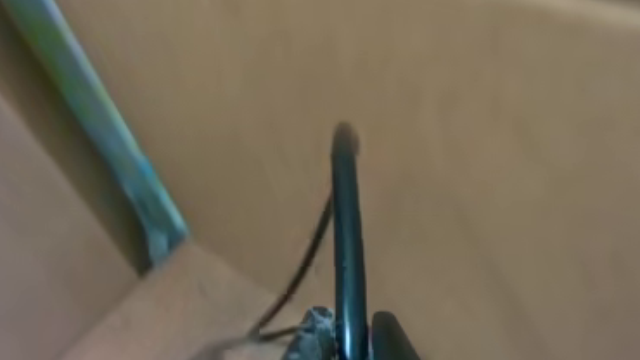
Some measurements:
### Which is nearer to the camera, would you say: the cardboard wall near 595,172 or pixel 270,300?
Going with the cardboard wall near 595,172.

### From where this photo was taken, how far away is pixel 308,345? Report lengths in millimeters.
Approximately 79 mm.

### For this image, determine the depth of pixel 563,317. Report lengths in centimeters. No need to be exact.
Roughly 28 cm.

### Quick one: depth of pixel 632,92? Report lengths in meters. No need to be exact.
Approximately 0.16 m.

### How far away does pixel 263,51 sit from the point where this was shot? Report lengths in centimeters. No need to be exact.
The depth is 29 cm.

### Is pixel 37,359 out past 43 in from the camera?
Nope.

